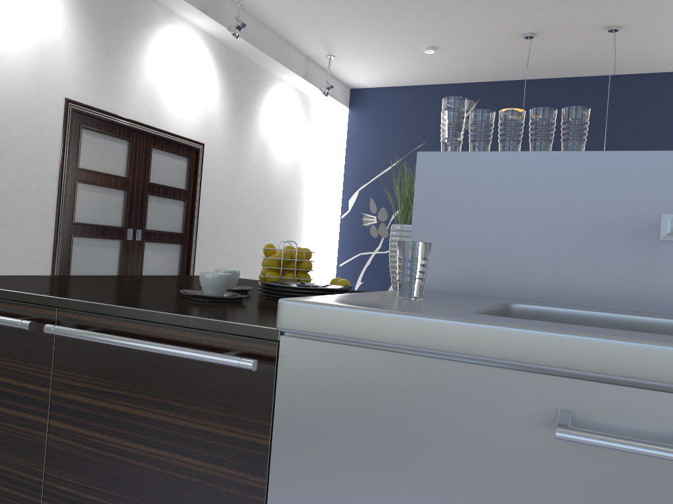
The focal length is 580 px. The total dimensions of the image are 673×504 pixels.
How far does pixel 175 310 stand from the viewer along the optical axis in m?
1.17

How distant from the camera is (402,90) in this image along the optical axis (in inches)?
332

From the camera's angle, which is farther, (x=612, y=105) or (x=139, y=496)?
(x=612, y=105)

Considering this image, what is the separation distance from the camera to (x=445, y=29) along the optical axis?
6261 mm

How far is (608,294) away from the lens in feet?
4.71

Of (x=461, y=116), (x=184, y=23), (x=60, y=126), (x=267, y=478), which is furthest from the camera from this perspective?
(x=184, y=23)

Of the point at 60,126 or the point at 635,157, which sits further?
the point at 60,126

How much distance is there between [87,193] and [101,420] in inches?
163

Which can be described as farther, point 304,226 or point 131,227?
point 304,226

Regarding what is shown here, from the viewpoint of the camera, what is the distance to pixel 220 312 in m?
1.19

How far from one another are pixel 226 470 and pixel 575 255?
983mm

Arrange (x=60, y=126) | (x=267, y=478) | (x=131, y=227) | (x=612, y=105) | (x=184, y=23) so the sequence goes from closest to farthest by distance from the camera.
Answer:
(x=267, y=478), (x=60, y=126), (x=131, y=227), (x=184, y=23), (x=612, y=105)

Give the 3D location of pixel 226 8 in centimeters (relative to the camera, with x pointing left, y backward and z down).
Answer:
(111, -590, -247)

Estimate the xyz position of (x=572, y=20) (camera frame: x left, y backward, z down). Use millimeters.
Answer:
(-2352, -5802, -2306)

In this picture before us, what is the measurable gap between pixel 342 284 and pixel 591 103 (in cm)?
650

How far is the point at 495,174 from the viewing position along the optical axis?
156 cm

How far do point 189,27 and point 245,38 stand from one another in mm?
625

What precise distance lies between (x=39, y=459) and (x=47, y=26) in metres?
4.13

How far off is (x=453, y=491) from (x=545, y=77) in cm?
764

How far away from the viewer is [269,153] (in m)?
7.38

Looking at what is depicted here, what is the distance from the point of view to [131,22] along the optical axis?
5159mm

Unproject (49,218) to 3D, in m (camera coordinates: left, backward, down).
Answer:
(2.24, -4.54, -0.26)

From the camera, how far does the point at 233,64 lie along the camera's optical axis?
6571 millimetres
